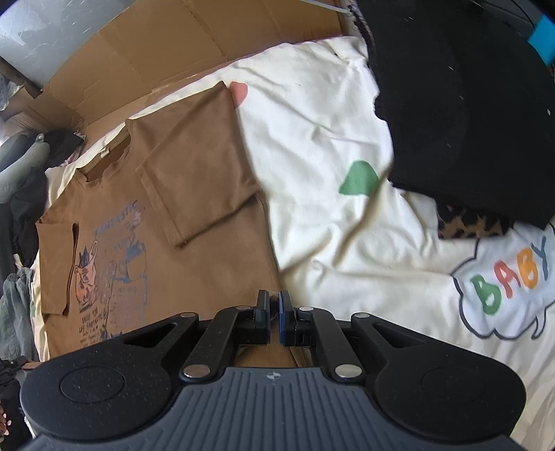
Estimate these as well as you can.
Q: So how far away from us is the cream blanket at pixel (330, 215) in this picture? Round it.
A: 26 cm
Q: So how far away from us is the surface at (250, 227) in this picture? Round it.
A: 28 cm
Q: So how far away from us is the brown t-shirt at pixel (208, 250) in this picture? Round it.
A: 29 cm
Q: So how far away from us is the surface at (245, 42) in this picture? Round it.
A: 38 cm
